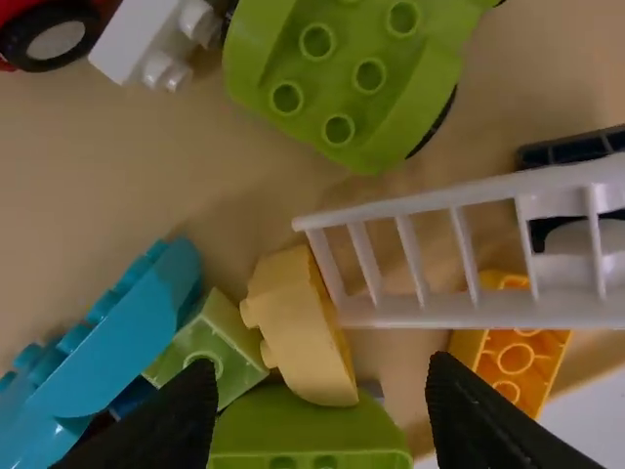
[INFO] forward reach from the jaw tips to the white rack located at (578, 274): 2 centimetres
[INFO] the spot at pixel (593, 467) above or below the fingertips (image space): below
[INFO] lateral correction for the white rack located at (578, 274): right
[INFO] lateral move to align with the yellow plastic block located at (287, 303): left: 1 centimetre
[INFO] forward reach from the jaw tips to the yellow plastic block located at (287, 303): 3 centimetres
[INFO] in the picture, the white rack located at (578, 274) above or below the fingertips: above
